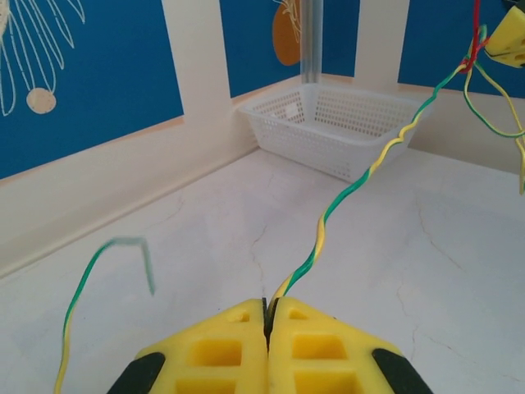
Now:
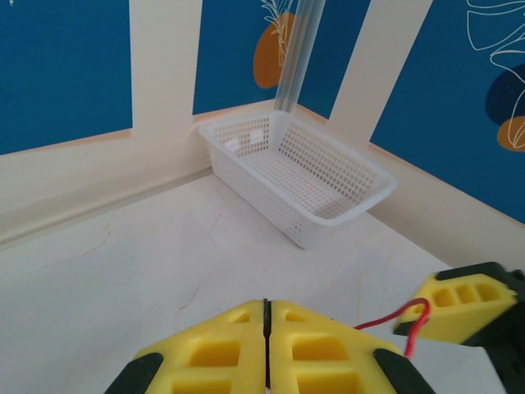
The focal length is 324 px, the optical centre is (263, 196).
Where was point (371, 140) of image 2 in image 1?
[398, 81]
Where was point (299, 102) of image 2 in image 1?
[323, 71]
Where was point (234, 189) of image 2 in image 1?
[281, 154]
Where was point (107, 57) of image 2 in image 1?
[154, 55]
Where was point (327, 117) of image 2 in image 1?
[352, 75]
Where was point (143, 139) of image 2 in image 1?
[194, 125]
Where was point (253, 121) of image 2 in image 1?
[285, 97]
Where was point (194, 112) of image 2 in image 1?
[232, 95]
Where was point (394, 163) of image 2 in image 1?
[427, 94]
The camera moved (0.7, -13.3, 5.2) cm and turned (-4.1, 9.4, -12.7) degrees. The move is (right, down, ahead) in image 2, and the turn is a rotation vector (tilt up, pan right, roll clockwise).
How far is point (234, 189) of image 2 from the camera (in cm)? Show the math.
Match in image 1: (281, 154)
Lens distortion: small
Corrected for the turn = (281, 154) rotated by (4.1, -9.4, 12.7) degrees = (240, 129)
Parallax in y = 129 − 189 = -60 px
Pixels from centre = 129 − 196 = -67 px
Depth = (focal length × move down − pixels from centre × move ahead) / parallax = (324 × (-13.3) − (-67) × 5.2) / (-60) = (-4309.2 − (-348.4)) / (-60) = -3960.8 / (-60) = 66.0 cm
